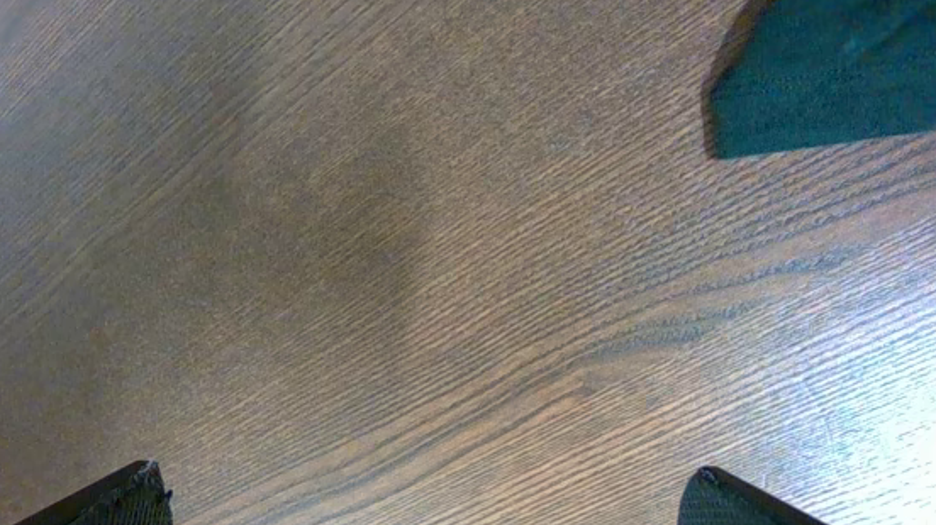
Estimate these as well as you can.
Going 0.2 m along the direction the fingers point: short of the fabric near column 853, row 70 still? no
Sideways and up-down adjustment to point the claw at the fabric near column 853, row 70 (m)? 0.142 m to the right, 0.063 m up
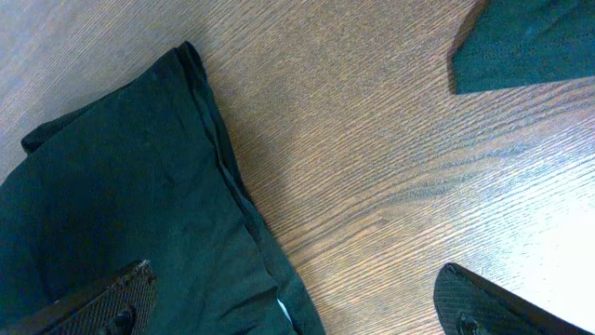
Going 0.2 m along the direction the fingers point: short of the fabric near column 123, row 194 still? no
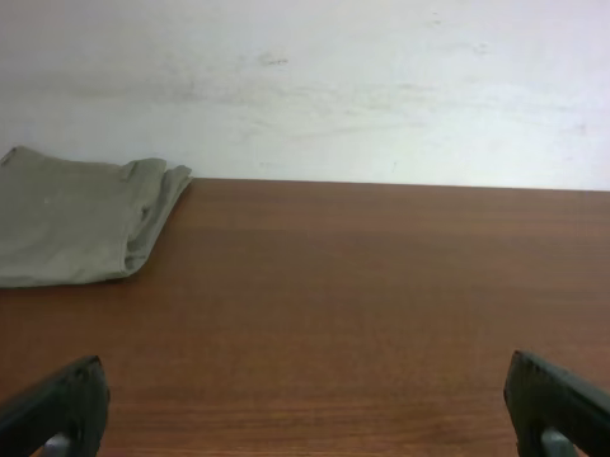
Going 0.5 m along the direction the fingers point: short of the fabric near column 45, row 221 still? no
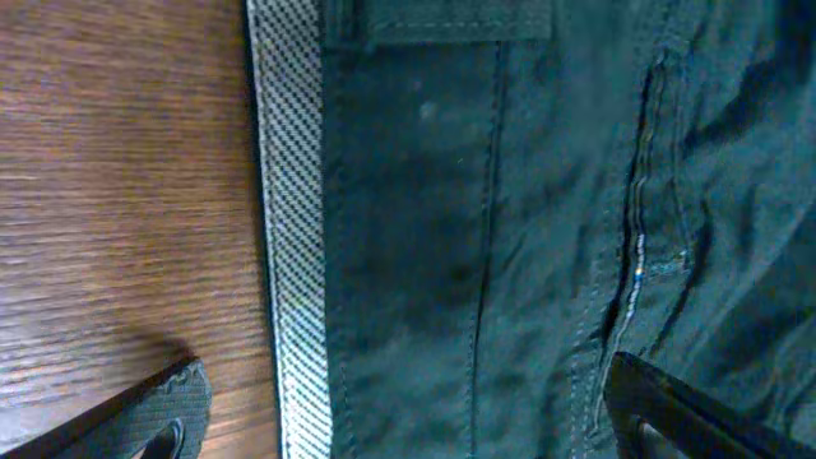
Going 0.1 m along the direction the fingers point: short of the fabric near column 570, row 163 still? no
